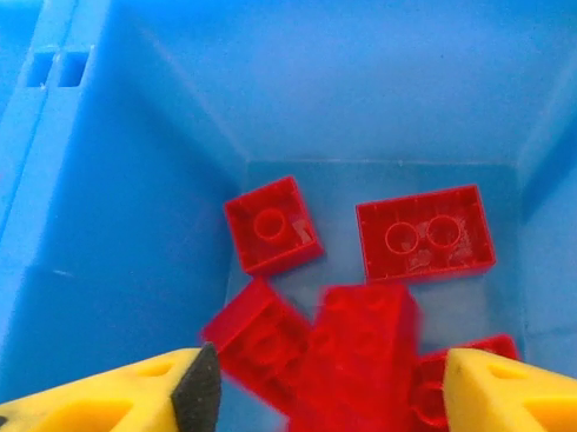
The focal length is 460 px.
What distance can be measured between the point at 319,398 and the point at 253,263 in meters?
0.062

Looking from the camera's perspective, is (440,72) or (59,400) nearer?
(59,400)

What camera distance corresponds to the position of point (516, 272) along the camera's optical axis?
0.177 metres

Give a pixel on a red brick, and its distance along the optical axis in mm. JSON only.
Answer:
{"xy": [352, 371], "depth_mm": 155}

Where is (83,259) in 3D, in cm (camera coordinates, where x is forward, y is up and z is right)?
(12.3, -1.1, -5.3)

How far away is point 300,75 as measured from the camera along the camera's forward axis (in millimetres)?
151

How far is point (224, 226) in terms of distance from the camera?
0.670 feet

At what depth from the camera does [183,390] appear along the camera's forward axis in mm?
76

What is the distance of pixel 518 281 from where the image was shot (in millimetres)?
175

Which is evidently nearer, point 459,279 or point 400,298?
point 400,298

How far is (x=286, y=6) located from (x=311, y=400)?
123mm

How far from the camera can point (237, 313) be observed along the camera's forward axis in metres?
0.178

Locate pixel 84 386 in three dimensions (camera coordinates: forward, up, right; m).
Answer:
(0.076, -0.027, -0.032)

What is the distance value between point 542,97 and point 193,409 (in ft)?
0.438

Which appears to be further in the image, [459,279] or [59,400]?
[459,279]

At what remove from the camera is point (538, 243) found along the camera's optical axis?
0.524ft

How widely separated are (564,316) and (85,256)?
0.137m

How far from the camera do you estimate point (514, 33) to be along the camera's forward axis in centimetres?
11.9
